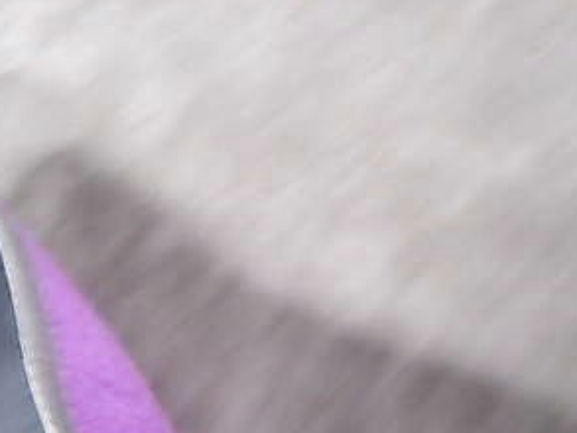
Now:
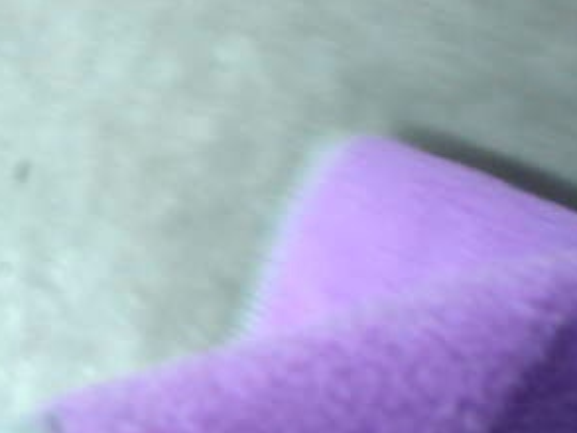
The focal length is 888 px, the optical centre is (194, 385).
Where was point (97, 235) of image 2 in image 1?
out of view
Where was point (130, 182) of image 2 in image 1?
out of view
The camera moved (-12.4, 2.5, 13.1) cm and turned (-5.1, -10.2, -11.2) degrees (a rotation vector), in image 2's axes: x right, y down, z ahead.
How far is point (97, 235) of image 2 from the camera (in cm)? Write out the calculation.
Same point in image 1: out of view, so can't triangulate
Depth ≈ 29.3 cm
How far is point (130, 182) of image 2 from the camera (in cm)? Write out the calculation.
Same point in image 1: out of view, so can't triangulate
Depth ≈ 28.4 cm
